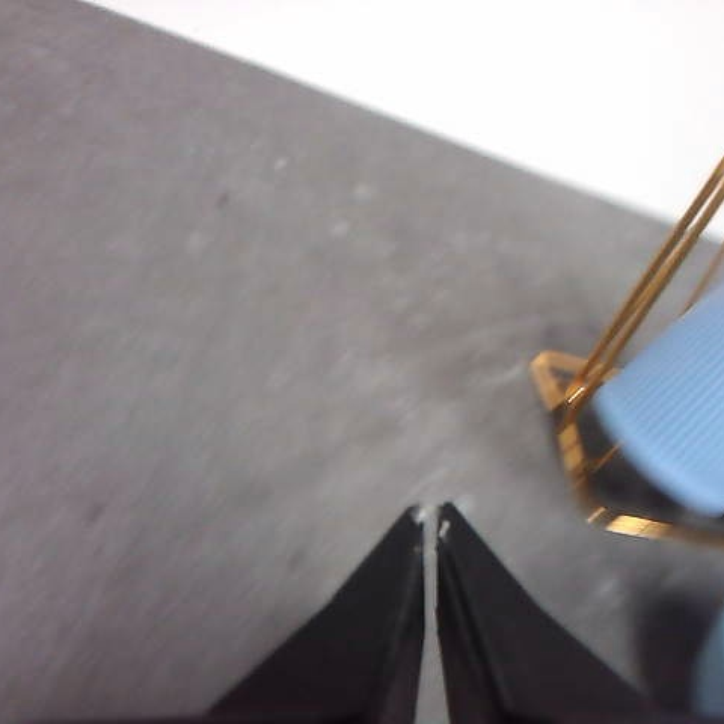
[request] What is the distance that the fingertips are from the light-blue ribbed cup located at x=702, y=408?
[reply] roughly 21.1 centimetres
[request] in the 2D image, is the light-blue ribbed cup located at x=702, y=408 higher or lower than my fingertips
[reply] higher
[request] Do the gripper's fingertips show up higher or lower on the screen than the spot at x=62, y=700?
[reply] higher
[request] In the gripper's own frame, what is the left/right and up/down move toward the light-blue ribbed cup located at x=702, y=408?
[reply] 11.7 centimetres to the right, 5.2 centimetres down
